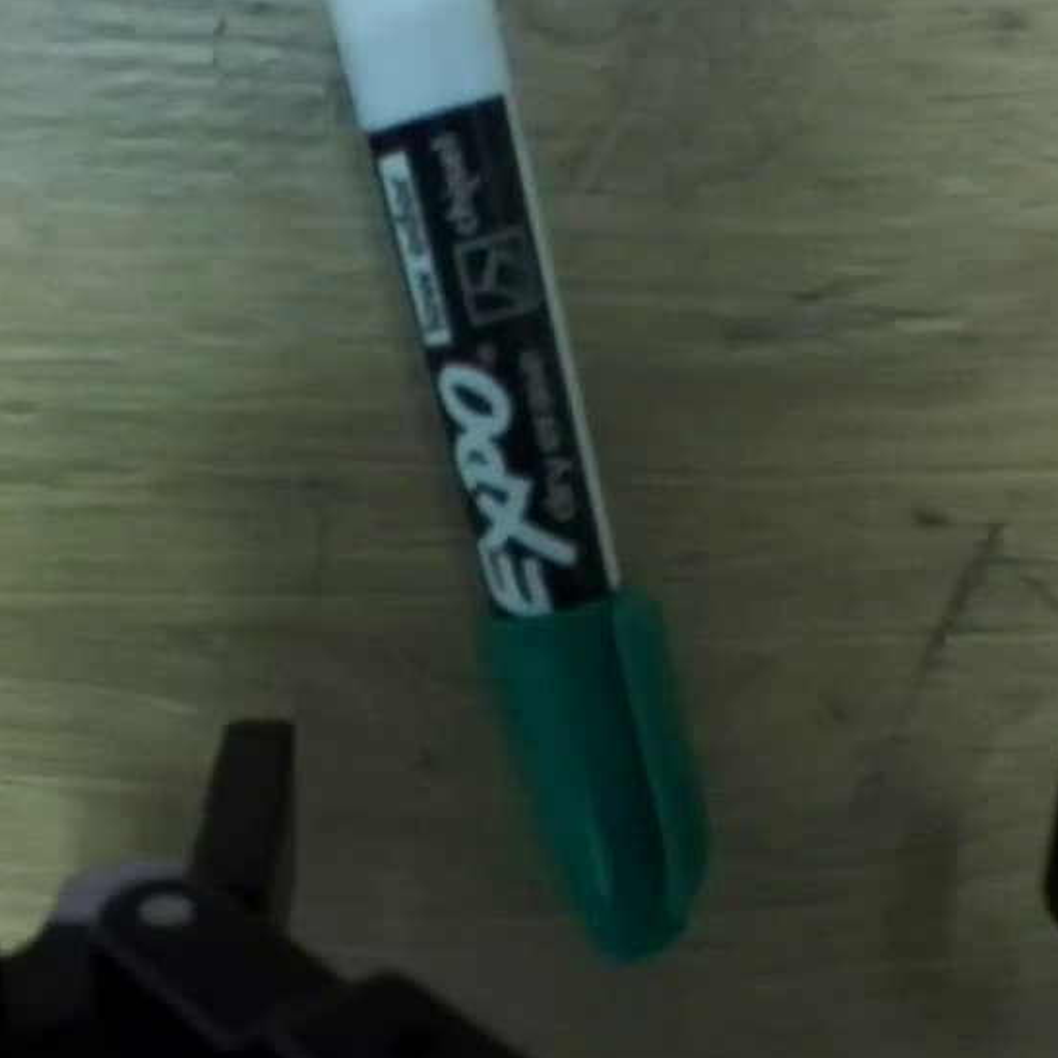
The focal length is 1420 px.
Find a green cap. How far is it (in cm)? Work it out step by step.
Location: (578, 659)
Edge pixels: (528, 796), (694, 757)
Size in pixels = √((694 - 528)² + (796 - 757)²) = 171 px
True size ≈ 2.3 cm
Depth = focal length × true size / size in pixels = 1420 × 2.3 / 171 = 19.1 cm
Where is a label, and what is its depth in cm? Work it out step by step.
Location: (450, 165)
Edge pixels: (436, 117), (557, 610)
Size in pixels = √((557 - 436)² + (610 - 117)²) = 508 px
True size ≈ 6.1 cm
Depth = focal length × true size / size in pixels = 1420 × 6.1 / 508 = 17.1 cm
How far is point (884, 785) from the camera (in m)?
0.201
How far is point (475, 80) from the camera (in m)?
0.163
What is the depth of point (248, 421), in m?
0.185
